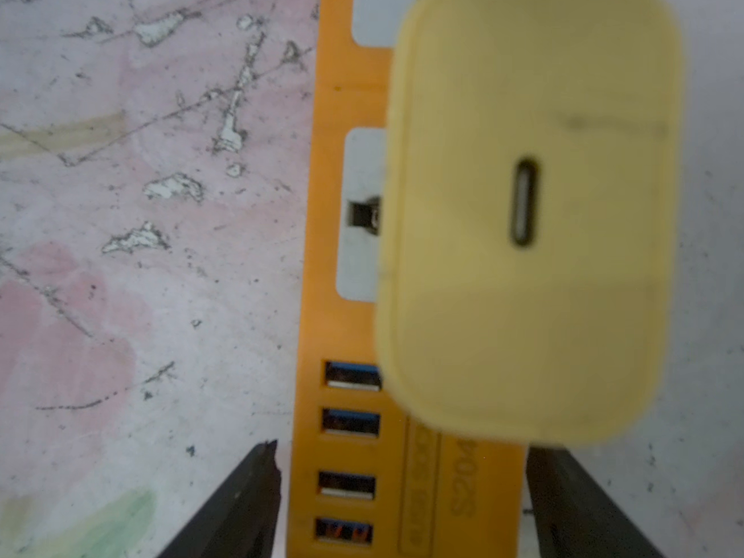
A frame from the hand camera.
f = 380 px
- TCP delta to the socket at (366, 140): 0.8 cm to the left / 7.1 cm up / 1.4 cm forward
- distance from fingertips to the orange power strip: 1.7 cm
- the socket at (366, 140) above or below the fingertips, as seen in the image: above
